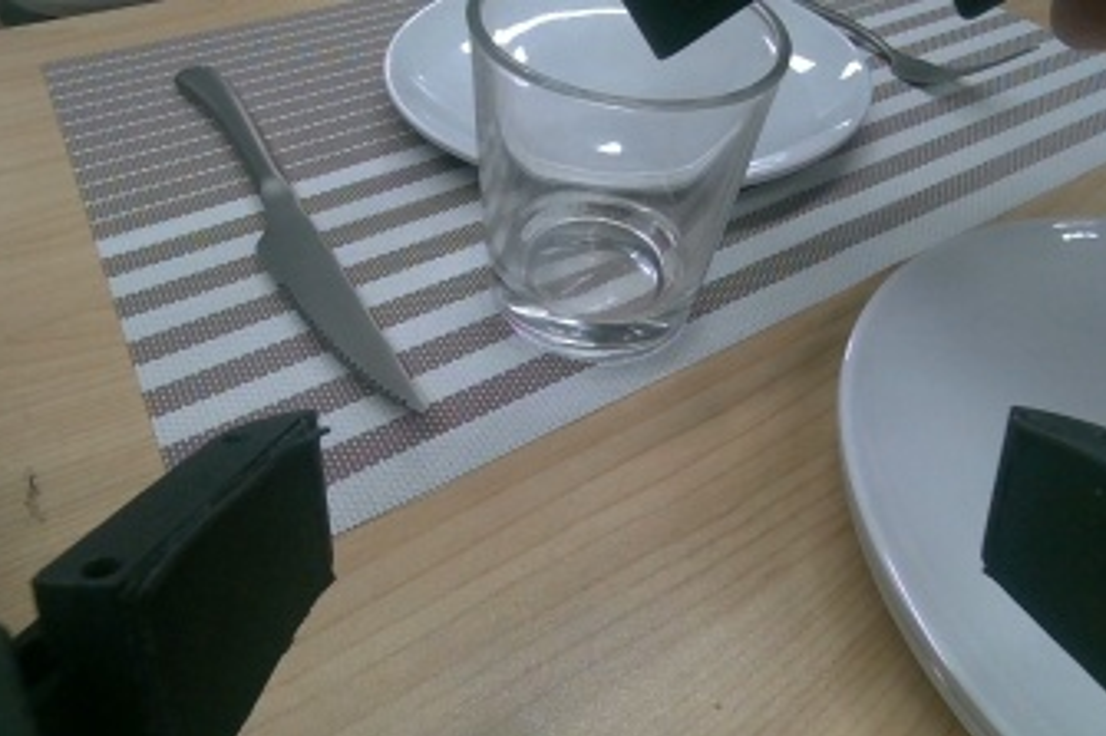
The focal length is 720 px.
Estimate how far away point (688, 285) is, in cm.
19.7
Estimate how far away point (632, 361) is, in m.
0.21
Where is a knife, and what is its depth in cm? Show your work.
Position in the image: (292, 252)
Opposite edges: (265, 263), (316, 232)
Span in pixels = √((316 − 265)² + (263 − 232)²) = 60 px
True span ≈ 1.9 cm
Distance from the camera = focal length × true span / span in pixels = 720 × 1.9 / 60 = 22.8 cm
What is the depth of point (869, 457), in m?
0.17
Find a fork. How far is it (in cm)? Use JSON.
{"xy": [919, 74], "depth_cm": 33.2}
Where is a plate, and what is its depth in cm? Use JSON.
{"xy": [1101, 321], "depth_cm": 21.6}
